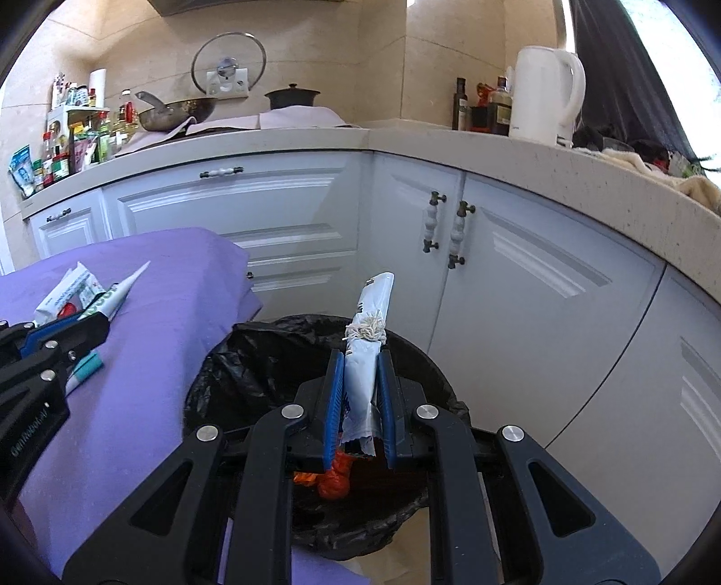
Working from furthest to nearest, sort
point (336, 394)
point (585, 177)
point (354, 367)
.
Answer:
point (585, 177)
point (354, 367)
point (336, 394)

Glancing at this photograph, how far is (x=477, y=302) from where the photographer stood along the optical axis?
1.430ft

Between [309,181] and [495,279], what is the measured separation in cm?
55.5

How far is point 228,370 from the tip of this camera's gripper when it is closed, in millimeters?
222

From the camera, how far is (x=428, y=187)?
51.4cm

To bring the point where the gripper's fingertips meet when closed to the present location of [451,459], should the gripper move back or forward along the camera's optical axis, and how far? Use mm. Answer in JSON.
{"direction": "back", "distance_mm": 74}

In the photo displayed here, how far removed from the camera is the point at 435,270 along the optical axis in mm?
541

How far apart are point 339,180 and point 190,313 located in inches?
24.18

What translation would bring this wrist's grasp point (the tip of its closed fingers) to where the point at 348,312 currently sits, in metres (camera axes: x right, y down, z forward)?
(-0.051, 0.043, 0.871)

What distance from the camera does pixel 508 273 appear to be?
36.3cm

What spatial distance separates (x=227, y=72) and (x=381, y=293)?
120.0cm

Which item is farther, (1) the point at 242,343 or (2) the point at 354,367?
(1) the point at 242,343

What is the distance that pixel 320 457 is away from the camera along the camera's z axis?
0.06 meters

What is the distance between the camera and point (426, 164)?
50.1cm

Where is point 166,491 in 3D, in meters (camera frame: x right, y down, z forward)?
(-0.047, 0.048, 0.041)

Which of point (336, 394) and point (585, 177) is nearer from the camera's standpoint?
point (336, 394)

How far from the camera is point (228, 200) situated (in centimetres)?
66.3

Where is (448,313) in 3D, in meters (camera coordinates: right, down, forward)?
(0.166, 0.044, 0.520)

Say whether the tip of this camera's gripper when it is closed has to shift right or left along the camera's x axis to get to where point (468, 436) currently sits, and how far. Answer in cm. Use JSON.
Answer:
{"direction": "right", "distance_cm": 2.8}

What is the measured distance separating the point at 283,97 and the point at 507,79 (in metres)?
0.73

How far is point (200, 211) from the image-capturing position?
2.130 feet

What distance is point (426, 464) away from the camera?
0.06 m

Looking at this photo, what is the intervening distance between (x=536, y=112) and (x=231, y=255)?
64.8 cm

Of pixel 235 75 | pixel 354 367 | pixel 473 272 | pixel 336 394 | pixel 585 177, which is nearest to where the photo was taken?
pixel 336 394

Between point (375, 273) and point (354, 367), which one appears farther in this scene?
point (375, 273)

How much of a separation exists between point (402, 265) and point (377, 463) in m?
0.47

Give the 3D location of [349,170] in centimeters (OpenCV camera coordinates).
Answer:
(-3.7, -33.9, 73.4)
